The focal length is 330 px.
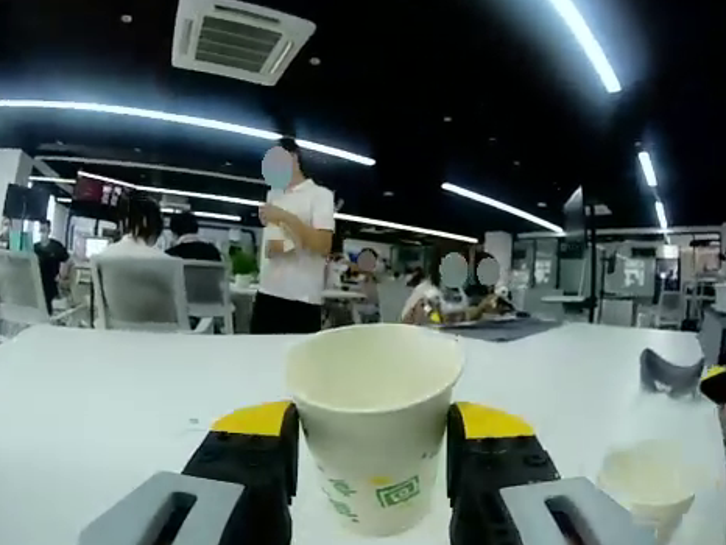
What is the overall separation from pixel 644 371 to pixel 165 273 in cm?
148.3

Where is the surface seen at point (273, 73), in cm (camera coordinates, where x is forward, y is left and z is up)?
(217.7, 72.3, 153.7)

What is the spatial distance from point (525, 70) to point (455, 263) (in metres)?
1.805

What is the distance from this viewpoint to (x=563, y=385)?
0.616 metres

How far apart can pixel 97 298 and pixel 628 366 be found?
1.953 m

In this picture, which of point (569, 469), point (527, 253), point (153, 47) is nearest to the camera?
point (569, 469)

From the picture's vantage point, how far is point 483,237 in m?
5.258

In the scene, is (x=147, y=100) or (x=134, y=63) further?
(x=147, y=100)

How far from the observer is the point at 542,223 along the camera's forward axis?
16.683ft

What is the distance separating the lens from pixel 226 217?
555.9 cm

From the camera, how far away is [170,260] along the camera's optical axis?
1.089 meters

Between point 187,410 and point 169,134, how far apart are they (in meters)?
4.475

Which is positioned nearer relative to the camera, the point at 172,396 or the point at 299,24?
the point at 172,396

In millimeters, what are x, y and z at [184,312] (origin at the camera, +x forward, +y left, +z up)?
(1156, 700, -162)

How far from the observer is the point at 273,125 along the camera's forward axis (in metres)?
3.394

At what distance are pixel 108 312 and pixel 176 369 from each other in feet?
2.903

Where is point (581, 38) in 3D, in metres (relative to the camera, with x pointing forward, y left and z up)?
(1.376, -1.414, 1.517)

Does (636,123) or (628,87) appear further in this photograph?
(636,123)

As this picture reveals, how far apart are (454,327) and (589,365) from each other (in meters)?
0.688

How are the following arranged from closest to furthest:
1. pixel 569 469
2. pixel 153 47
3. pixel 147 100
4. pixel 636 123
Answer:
pixel 569 469 < pixel 153 47 < pixel 636 123 < pixel 147 100

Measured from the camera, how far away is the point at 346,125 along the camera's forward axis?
3338 mm

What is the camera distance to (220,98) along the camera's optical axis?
2.829 m

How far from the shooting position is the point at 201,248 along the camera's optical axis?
6.623 feet
